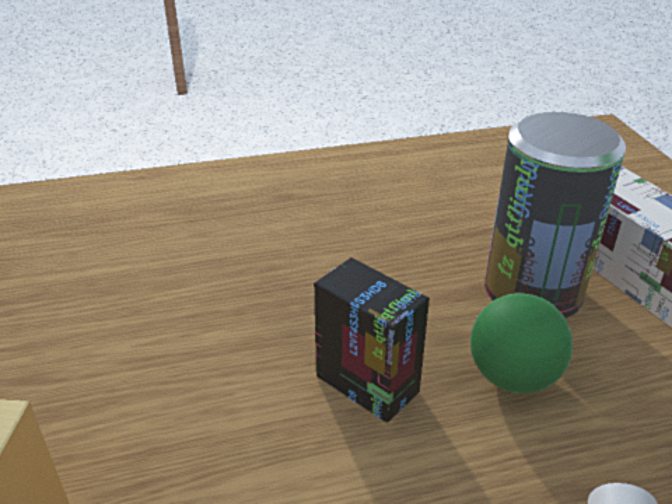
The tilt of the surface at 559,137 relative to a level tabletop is 0 deg.
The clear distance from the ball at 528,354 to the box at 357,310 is 3.0 cm.
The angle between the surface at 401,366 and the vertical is 0 deg.
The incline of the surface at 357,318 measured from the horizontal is 90 deg.
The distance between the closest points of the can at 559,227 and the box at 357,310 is 9.1 cm.
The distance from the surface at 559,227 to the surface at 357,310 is 13.5 cm.
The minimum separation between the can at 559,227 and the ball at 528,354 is 2.2 cm.
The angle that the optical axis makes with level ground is 37 deg.
